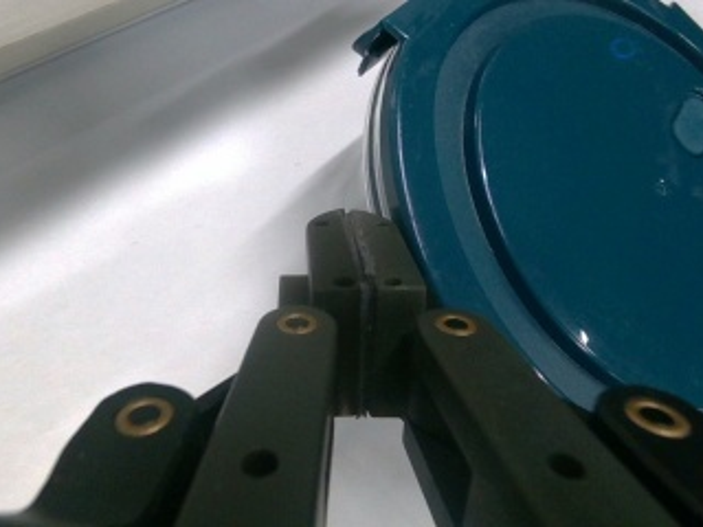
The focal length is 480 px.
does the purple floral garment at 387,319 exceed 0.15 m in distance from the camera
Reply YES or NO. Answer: The camera can't see the purple floral garment from here.
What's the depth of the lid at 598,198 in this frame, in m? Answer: Close to 0.107 m.
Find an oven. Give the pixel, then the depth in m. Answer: I don't see the oven anywhere in the frame.
